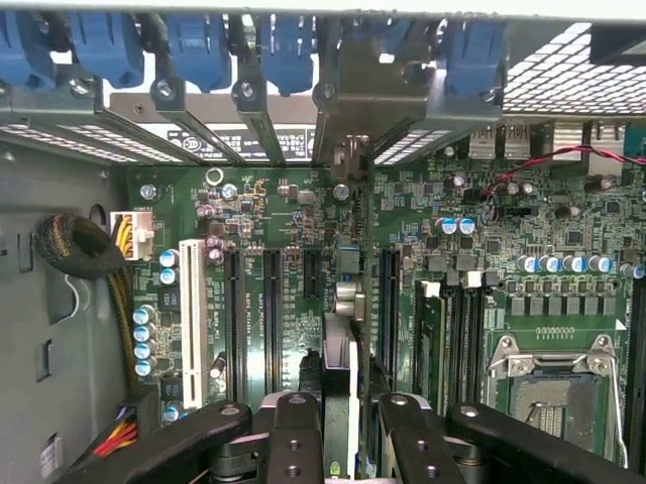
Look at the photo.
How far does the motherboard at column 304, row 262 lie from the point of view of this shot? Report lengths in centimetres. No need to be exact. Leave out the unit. 21
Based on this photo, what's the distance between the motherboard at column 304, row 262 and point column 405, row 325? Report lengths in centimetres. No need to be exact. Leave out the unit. 6
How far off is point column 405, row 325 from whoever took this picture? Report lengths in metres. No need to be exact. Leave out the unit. 0.21
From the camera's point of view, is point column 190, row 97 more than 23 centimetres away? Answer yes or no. no
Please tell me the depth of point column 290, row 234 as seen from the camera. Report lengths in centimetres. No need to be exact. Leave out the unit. 21
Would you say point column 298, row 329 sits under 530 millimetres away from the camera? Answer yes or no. yes
